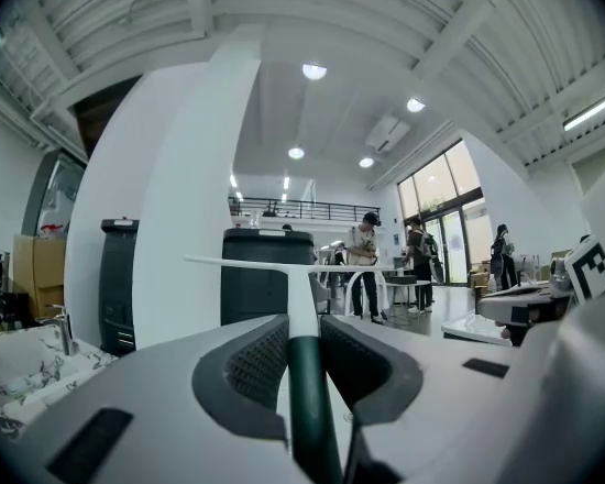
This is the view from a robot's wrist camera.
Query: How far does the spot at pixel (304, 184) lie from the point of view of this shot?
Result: 20.1ft.
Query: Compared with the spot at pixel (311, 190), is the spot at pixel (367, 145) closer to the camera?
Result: Yes.
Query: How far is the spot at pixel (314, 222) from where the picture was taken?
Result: 19.9ft.
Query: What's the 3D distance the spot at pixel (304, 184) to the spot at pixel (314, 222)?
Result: 5.1ft.
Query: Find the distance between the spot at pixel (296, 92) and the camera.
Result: 11.2ft.
